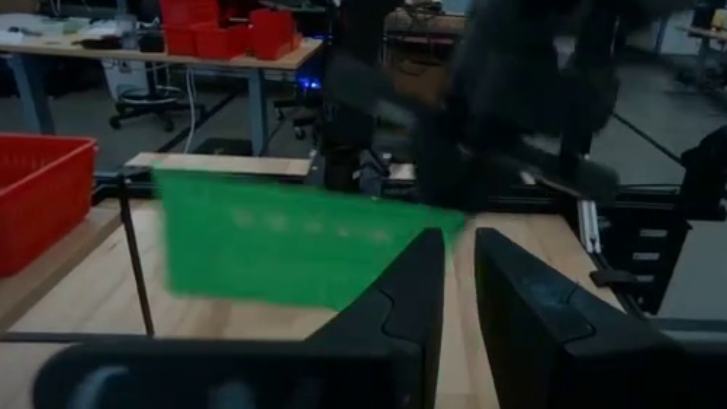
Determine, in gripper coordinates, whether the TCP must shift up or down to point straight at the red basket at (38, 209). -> down
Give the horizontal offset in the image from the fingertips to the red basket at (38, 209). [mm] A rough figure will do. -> left 280
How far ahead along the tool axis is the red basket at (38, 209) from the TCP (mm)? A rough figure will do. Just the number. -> 200
